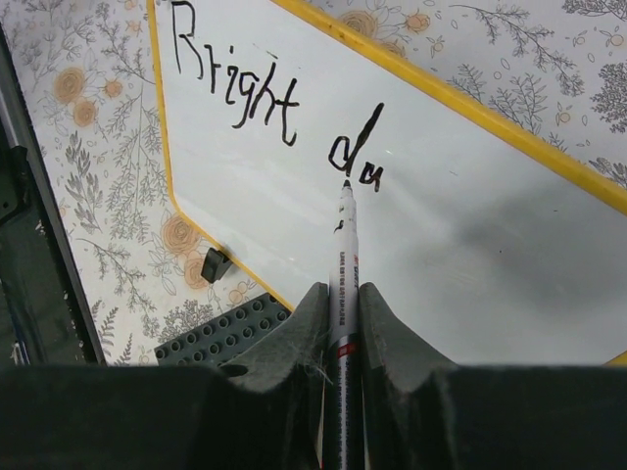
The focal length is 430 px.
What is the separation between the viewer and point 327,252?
258mm

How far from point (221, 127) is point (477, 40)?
227 mm

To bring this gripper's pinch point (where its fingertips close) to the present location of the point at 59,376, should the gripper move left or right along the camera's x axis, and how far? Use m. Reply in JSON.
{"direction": "left", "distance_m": 0.031}

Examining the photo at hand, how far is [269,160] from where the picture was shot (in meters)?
0.248

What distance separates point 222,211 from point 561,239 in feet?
0.762

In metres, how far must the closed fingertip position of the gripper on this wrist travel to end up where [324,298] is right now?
0.023

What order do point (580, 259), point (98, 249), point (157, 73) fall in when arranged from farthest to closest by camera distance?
1. point (98, 249)
2. point (157, 73)
3. point (580, 259)

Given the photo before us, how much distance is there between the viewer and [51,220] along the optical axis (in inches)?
17.58

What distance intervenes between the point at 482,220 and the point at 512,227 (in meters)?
0.013

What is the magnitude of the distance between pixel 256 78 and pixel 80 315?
311 millimetres

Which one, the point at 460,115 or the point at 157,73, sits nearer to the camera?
the point at 460,115

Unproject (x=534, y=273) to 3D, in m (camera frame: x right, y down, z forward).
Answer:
(0.092, 0.016, 0.169)

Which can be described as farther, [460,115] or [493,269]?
[493,269]

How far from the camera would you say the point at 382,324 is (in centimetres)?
10.0

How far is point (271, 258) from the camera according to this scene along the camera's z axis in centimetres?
30.8

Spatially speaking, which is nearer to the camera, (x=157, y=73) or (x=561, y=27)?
(x=157, y=73)

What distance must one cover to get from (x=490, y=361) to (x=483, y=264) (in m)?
0.061

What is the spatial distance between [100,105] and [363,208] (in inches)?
13.80

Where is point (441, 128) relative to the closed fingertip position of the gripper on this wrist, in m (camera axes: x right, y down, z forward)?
(0.040, -0.062, 0.016)

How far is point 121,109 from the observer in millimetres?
435

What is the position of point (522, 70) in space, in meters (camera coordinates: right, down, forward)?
(0.167, -0.132, 0.326)

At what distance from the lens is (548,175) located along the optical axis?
146 mm

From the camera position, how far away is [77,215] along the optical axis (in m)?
0.430

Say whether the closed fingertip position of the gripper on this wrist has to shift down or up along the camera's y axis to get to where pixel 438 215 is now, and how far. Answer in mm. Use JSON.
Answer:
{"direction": "up", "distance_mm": 29}

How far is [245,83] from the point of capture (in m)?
0.226

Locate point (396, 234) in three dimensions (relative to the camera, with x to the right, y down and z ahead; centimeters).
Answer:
(4.2, 0.0, 21.0)

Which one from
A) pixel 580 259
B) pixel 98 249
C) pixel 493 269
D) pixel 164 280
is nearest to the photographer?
pixel 580 259
